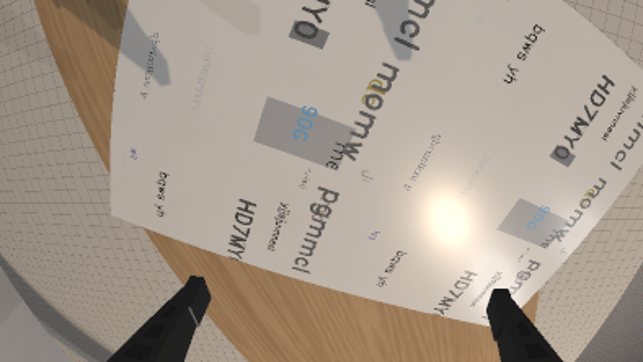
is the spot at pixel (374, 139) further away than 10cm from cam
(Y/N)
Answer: Y
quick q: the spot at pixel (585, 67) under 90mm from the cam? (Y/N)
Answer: N
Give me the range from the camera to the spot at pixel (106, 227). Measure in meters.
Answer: 0.218m
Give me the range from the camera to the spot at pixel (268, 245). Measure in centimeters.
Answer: 21.2cm
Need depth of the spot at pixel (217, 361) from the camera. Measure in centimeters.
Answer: 29.1cm
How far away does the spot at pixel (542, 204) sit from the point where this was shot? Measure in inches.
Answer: 7.1in
